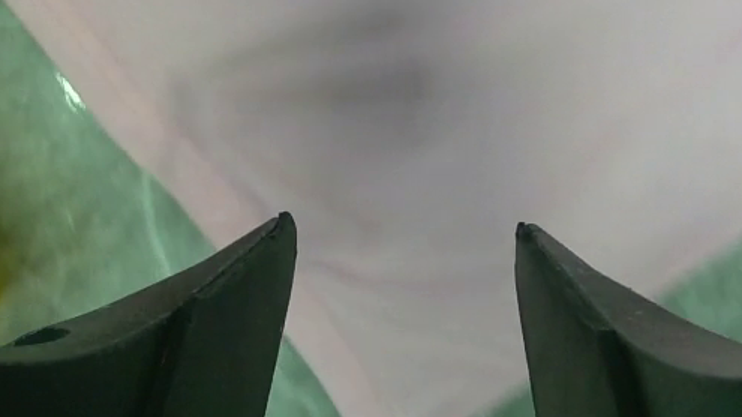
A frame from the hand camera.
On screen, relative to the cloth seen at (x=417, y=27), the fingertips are lower.
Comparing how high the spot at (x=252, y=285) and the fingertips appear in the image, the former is lower.
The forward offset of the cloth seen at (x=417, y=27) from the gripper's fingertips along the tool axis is 0.094 meters.
